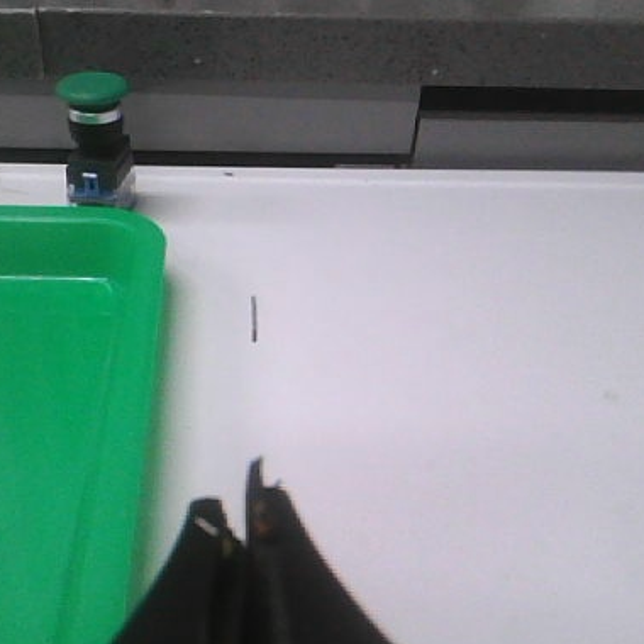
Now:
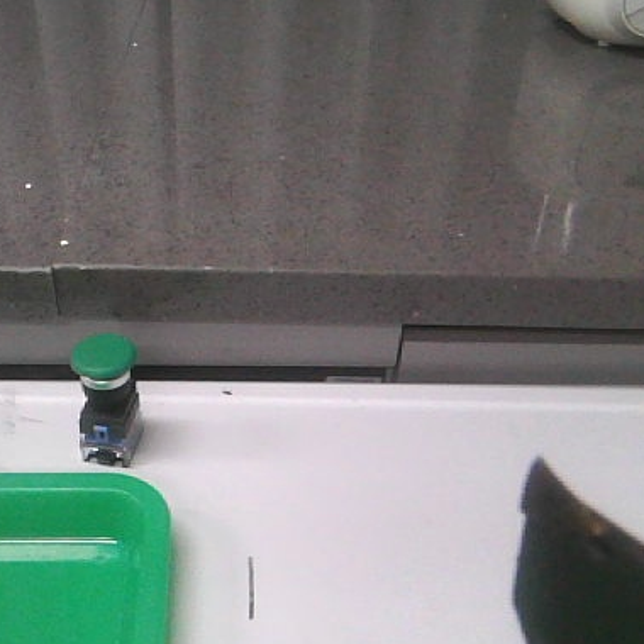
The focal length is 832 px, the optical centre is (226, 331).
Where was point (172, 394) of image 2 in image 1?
[169, 174]
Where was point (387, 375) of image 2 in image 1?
[401, 162]
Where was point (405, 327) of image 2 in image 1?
[423, 98]
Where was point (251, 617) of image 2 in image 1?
[254, 341]
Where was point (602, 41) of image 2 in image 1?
out of view
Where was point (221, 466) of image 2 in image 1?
[221, 227]
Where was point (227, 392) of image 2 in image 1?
[229, 174]
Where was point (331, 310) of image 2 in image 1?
[342, 69]
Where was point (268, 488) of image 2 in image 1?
[273, 244]
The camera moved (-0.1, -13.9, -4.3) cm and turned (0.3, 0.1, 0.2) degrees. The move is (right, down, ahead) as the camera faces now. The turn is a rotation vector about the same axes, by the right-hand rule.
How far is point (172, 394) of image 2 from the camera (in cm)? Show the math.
Match in image 1: (169, 174)
Lens distortion: small
Corrected for the turn = (169, 174) rotated by (-0.3, -0.1, -0.2) degrees = (167, 179)
Parallax in y = 179 - 394 = -215 px
Pixels from centre = 179 - 331 = -152 px
Depth = (focal length × move down - pixels from centre × move ahead) / parallax = (832 × (-13.9) - (-152) × (-4.3)) / (-215) = (-11564.8 - 653.6) / (-215) = -12218.4 / (-215) = 56.8 cm
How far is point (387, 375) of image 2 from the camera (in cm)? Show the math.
Match in image 1: (401, 162)
Lens distortion: small
Corrected for the turn = (401, 162) rotated by (-0.3, -0.1, -0.2) degrees = (399, 166)
Parallax in y = 166 - 375 = -209 px
Pixels from centre = 166 - 331 = -165 px
Depth = (focal length × move down - pixels from centre × move ahead) / parallax = (832 × (-13.9) - (-165) × (-4.3)) / (-209) = (-11564.8 - 709.5) / (-209) = -12274.3 / (-209) = 58.7 cm
